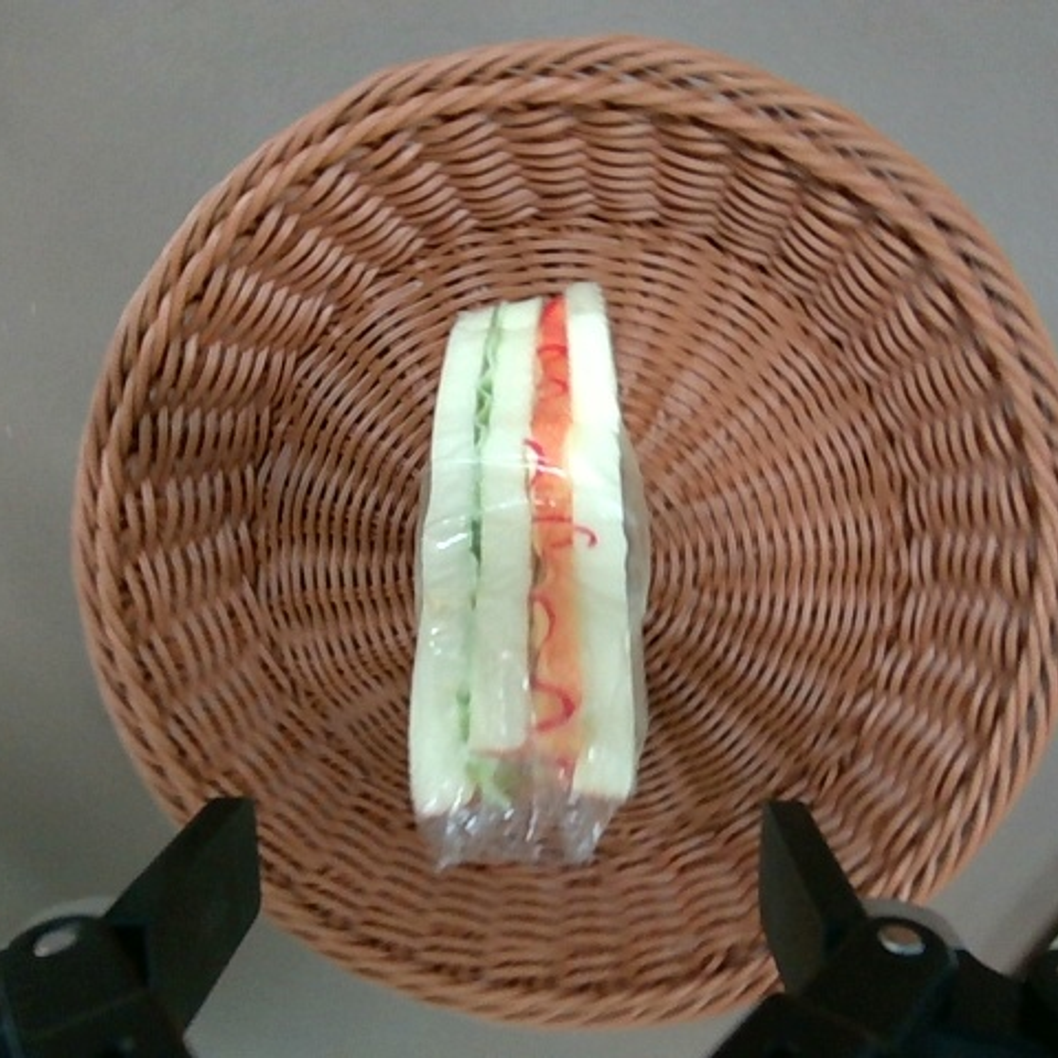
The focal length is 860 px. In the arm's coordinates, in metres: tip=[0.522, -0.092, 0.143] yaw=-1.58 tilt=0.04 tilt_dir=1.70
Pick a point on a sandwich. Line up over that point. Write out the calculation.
Sandwich: at (530, 574)
Where the gripper would land: (523, 780)
Offset right in the picture ≈ 0.000 m
Offset up in the picture ≈ 0.038 m
Picture right, in the arm's axes = (cos(yaw), sin(yaw)) = (cos(-1.58), sin(-1.58)) = (-0.009, -1.000)
Picture up, in the arm's axes = (-sin(yaw), cos(yaw)) = (1.000, -0.009)
Move = offset right * picture right + offset up * picture up = 0.000 * (-0.009, -1.000) + 0.038 * (1.000, -0.009) = (0.038, 0.000) m
Target = tip + move = (0.522, -0.092) + (0.038, 0.000) = (0.560, -0.092) m
Distance to move = sqrt(0.038^2 + 0.000^2) = 0.038 m
Lined up before the move (within 0.02 m)? 0.038 >= 0.02, so no
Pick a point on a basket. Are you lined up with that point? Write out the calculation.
Basket: at (860, 552)
Where the gripper would land: (523, 780)
Offset right in the picture ≈ 0.102 m
Offset up in the picture ≈ 0.026 m
Picture right, in the arm's axes = (cos(yaw), sin(yaw)) = (cos(-1.58), sin(-1.58)) = (-0.009, -1.000)
Picture up, in the arm's axes = (-sin(yaw), cos(yaw)) = (1.000, -0.009)
Move = offset right * picture right + offset up * picture up = 0.102 * (-0.009, -1.000) + 0.026 * (1.000, -0.009) = (0.025, -0.102) m
Target = tip + move = (0.522, -0.092) + (0.025, -0.102) = (0.547, -0.194) m
Distance to move = sqrt(0.025^2 + (-0.102)^2) = 0.105 m
Lined up (within 0.02 m)? 0.105 >= 0.02, so no
